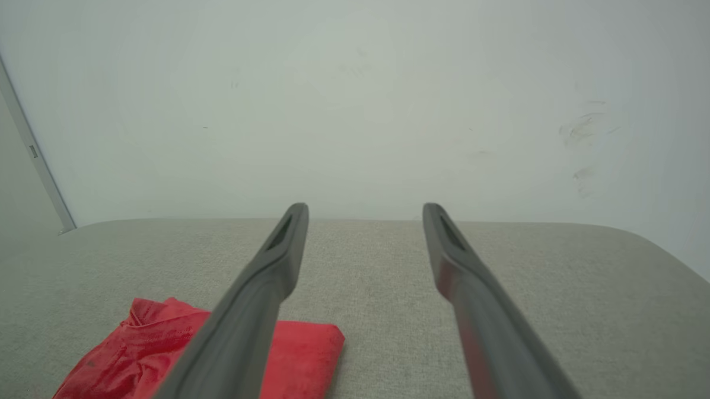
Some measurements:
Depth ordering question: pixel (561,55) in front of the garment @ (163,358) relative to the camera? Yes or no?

no

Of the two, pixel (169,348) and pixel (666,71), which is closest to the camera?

pixel (169,348)

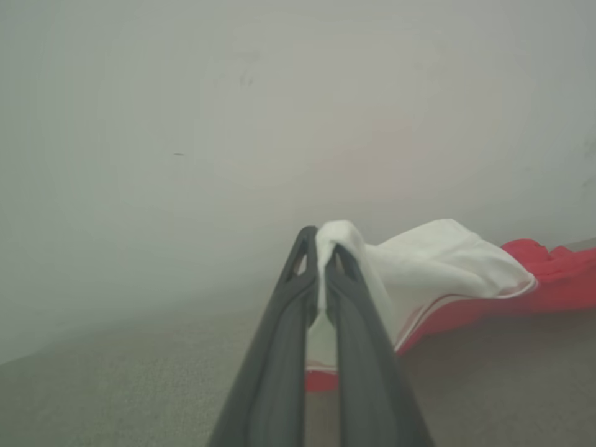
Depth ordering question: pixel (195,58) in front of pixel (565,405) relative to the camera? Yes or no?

no

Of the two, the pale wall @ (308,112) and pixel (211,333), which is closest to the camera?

pixel (211,333)

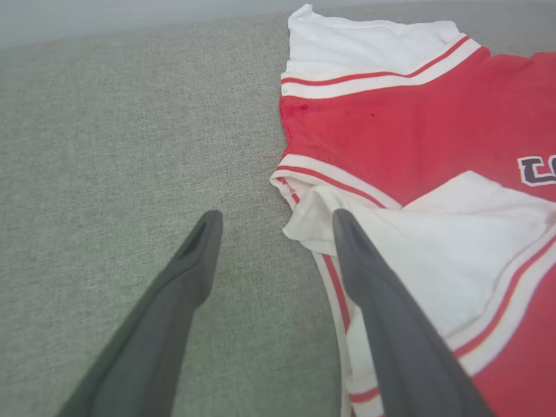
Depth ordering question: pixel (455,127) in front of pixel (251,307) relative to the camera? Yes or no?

no

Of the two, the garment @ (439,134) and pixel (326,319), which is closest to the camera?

pixel (326,319)

